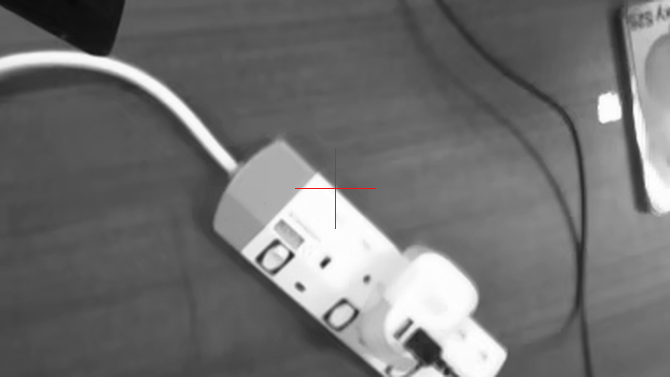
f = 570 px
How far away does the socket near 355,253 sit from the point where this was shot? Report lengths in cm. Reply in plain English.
34.2 cm or so.
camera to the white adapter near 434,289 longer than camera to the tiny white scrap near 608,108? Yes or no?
no
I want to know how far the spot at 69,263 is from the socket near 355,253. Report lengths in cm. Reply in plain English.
Somewhere around 16.6 cm.
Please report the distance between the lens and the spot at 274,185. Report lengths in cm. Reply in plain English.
33.3 cm.
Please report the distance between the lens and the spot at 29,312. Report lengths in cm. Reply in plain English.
I'd estimate 34.8 cm.
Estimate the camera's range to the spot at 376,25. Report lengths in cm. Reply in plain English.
Roughly 35.6 cm.
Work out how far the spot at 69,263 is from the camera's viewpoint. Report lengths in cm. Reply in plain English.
Looks like 34.8 cm.
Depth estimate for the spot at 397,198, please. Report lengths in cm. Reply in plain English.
Its depth is about 36.9 cm.
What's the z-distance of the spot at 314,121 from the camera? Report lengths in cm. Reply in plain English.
I'd say 35.7 cm.
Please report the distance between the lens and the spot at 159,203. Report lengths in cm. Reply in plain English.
Maybe 35.1 cm.
